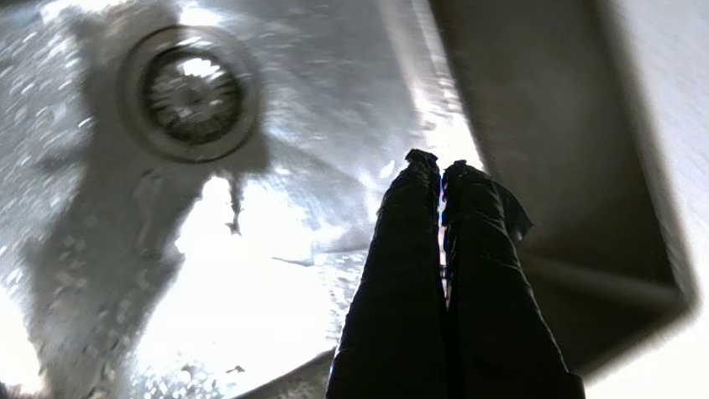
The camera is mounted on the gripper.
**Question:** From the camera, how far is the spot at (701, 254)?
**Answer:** About 0.390 m from the camera.

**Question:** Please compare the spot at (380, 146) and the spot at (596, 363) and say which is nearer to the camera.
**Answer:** That would be the spot at (596, 363).

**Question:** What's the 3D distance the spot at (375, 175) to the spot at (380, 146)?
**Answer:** ~0.029 m

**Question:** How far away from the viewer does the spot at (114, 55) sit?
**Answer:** I'd say 0.475 m.

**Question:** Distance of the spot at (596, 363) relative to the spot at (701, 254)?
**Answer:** 0.119 m

